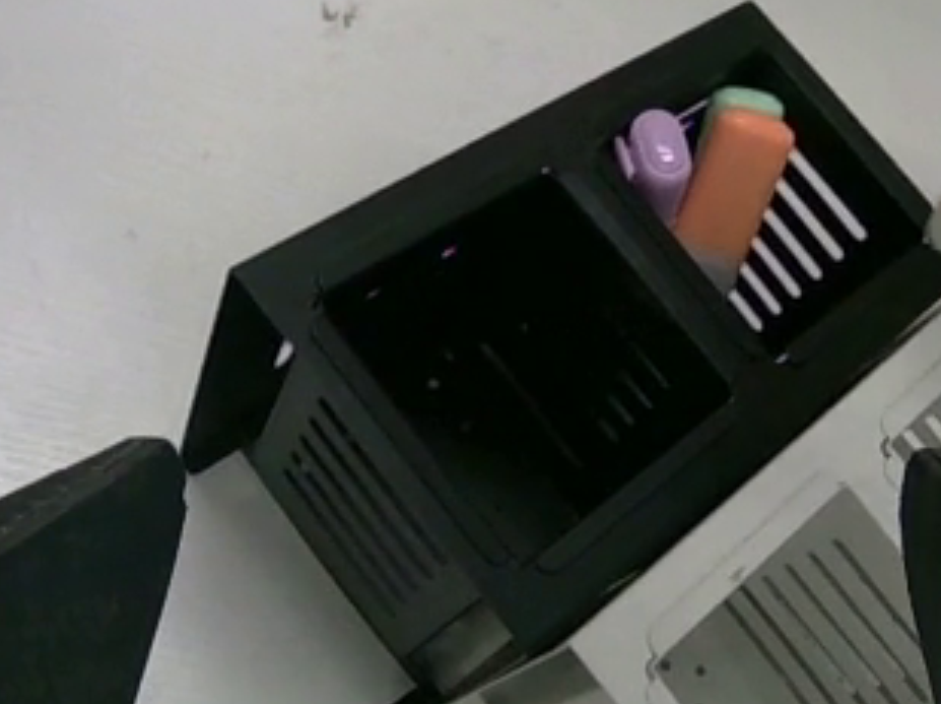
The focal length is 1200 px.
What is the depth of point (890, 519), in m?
0.29
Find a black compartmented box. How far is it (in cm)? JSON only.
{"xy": [479, 379], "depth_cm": 38.1}
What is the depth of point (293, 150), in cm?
42.9
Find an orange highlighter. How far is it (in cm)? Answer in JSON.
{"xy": [744, 160], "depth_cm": 33.3}
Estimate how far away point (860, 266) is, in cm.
36.7
